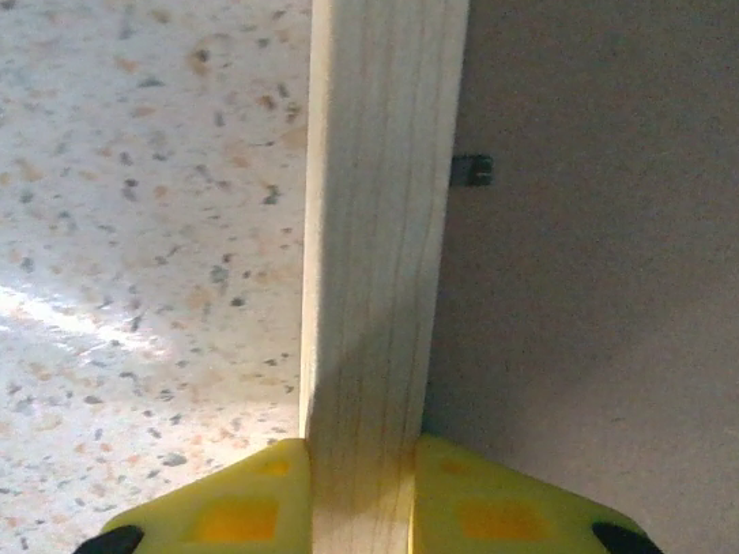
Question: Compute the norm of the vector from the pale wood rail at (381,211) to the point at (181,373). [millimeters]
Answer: It's about 56 mm.

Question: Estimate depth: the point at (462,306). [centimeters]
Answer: Approximately 9.3 cm.

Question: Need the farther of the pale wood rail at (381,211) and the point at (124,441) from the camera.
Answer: That would be the point at (124,441).

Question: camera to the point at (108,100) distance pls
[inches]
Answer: I'd estimate 3.4 in.

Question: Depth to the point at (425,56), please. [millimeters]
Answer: Its depth is about 66 mm.

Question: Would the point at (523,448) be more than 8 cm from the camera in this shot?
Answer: yes

